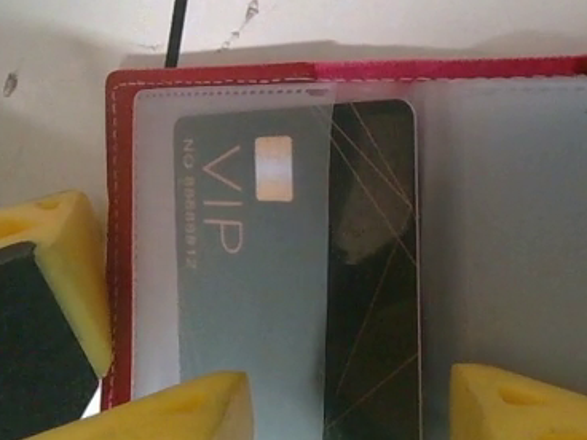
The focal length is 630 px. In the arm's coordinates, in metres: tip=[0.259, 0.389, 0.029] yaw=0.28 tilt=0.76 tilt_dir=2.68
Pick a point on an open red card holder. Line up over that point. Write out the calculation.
Open red card holder: pixel (541, 64)
Going straight down, the gripper lands at: (382, 384)
Offset right in the picture ≈ 0.026 m
Offset up in the picture ≈ 0.049 m
Picture right, in the arm's axes = (cos(yaw), sin(yaw)) = (cos(0.28), sin(0.28)) = (0.961, 0.276)
Picture up, in the arm's axes = (-sin(yaw), cos(yaw)) = (-0.276, 0.961)
Move = offset right × picture right + offset up × picture up = 0.026 × (0.961, 0.276) + 0.049 × (-0.276, 0.961) = (0.011, 0.054) m
New position = tip + move = (0.259, 0.389) + (0.011, 0.054) = (0.270, 0.443) m
Length of the move = √(0.011² + 0.054²) = 0.055 m
Already lined up (within 0.02 m)? 0.055 ≥ 0.02, so no
